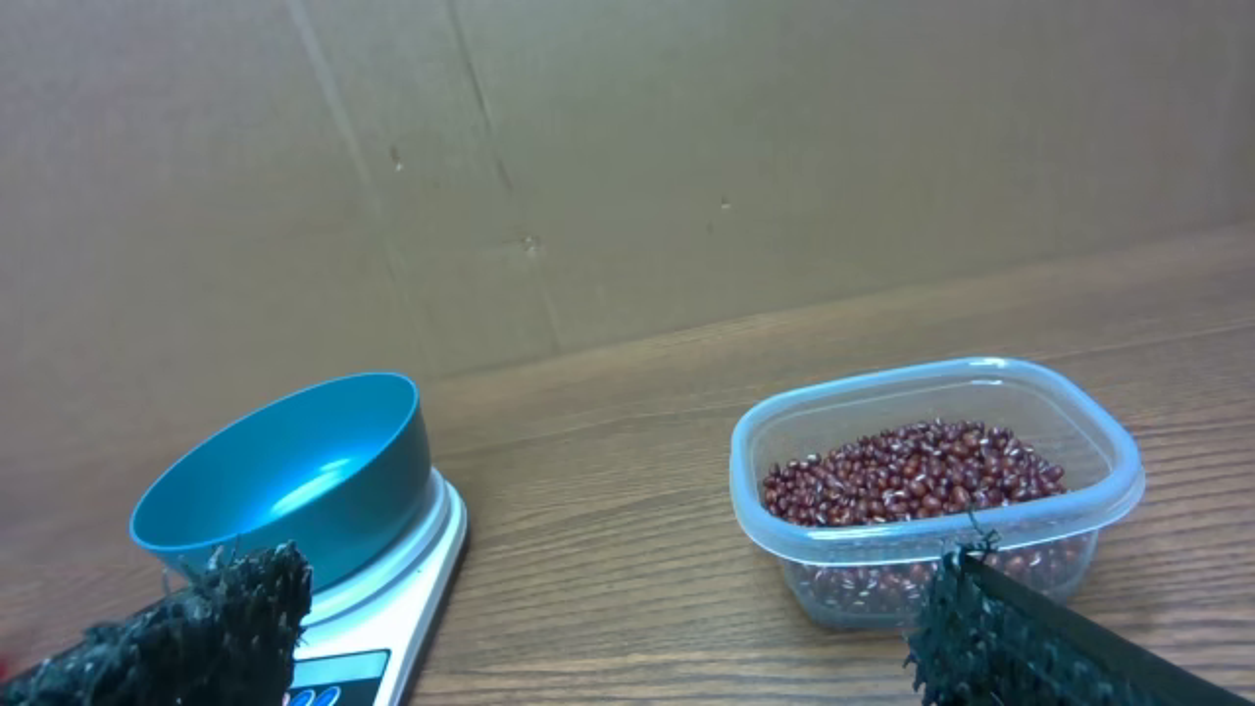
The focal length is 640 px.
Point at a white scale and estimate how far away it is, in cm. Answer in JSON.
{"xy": [373, 618], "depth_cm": 34.6}
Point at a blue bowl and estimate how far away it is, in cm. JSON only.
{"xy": [306, 477], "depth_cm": 44.5}
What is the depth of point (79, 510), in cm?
63.1
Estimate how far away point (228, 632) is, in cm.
7.5
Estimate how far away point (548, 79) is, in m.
0.556
